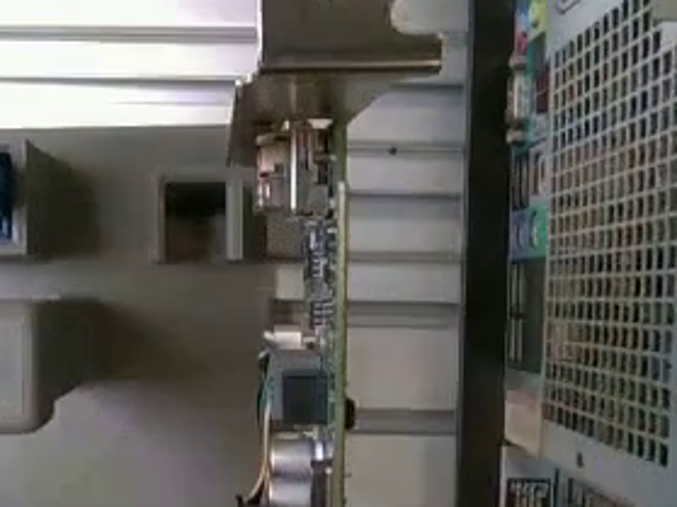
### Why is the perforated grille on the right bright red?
The perforated grille isn't red; it's a light grey.

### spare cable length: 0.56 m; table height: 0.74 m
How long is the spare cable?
The spare cable is 0.56 m long.

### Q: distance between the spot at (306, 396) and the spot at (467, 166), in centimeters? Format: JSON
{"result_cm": 20.2}

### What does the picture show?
A circuit board seen edge-on with a metal bracket at one end, above grey surfaces and beside a perforated metal panel with colourful ports.

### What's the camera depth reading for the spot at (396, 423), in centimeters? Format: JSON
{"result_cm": 35.6}

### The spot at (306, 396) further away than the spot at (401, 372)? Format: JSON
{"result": false}

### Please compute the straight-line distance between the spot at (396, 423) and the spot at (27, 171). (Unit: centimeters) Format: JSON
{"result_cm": 16.0}

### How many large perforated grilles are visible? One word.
One

